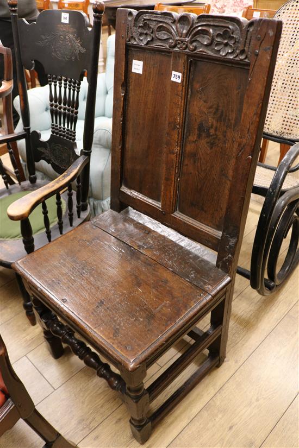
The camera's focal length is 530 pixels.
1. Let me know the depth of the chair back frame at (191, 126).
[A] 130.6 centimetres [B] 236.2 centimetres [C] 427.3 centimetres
A
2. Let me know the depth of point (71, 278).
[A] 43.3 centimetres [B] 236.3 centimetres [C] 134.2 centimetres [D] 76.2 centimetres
C
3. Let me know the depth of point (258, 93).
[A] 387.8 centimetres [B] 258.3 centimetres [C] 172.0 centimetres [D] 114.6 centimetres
D
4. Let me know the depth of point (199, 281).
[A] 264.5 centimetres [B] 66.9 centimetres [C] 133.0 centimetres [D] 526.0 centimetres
C
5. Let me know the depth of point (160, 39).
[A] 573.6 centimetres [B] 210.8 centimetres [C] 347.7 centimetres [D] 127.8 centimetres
D
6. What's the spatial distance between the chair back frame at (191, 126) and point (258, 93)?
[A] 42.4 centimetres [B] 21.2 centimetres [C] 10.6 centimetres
B
